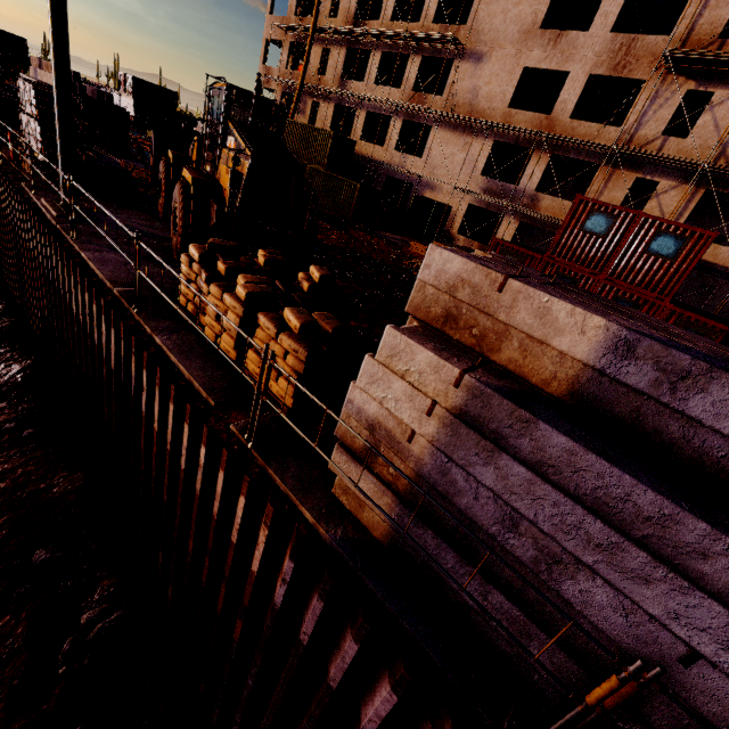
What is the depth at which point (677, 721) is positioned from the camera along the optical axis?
2445 millimetres

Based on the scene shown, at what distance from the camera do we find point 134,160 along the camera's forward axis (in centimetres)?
2152

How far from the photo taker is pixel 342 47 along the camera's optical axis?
30.7 metres

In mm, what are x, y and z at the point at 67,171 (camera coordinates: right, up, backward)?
(-7912, 5148, -9719)

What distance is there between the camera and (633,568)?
244 centimetres

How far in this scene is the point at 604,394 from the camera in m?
2.94

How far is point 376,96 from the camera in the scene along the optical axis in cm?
2931

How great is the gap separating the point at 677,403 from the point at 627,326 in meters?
0.66

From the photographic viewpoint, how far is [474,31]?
78.1 feet

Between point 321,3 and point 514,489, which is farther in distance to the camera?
point 321,3

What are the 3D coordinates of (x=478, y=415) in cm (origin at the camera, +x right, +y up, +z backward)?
(95, -42, -302)

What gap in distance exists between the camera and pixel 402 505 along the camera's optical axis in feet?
12.0

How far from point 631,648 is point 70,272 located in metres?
11.0

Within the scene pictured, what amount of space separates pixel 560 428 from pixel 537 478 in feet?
1.39

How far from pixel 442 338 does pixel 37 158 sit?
16.3 meters

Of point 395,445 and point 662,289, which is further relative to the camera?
point 662,289

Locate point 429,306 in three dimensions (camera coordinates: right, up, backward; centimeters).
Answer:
(69, 61, -385)

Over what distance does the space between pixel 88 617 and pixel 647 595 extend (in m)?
9.10

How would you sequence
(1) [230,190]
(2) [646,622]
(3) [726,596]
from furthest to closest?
1. (1) [230,190]
2. (2) [646,622]
3. (3) [726,596]

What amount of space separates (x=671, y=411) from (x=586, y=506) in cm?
95

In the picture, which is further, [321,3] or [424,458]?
[321,3]

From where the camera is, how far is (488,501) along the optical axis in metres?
3.07

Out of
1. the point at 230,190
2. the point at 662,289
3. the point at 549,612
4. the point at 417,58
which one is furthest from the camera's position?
the point at 417,58
